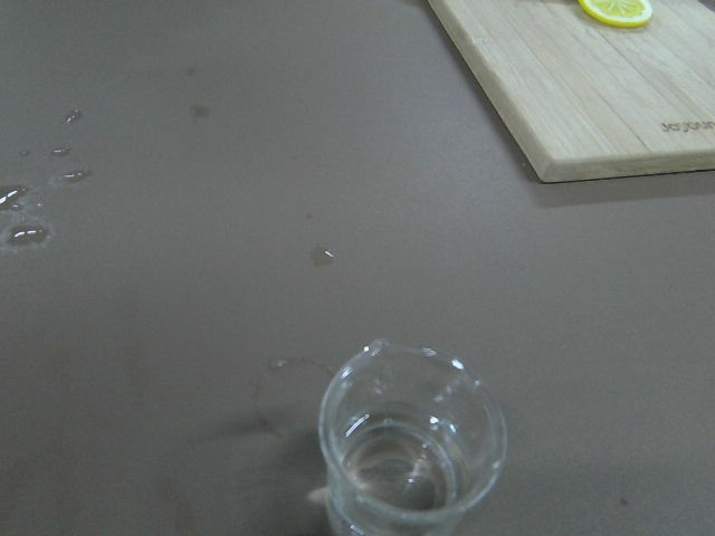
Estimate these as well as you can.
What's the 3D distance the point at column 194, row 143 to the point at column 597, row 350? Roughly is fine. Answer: 25 cm.
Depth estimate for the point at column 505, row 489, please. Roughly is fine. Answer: 19 cm.
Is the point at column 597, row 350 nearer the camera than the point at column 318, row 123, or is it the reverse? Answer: The point at column 597, row 350.
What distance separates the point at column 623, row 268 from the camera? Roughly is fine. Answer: 26 cm.
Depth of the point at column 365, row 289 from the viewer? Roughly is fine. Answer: 24 cm.
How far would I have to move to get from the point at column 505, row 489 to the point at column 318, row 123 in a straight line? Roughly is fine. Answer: 24 cm.
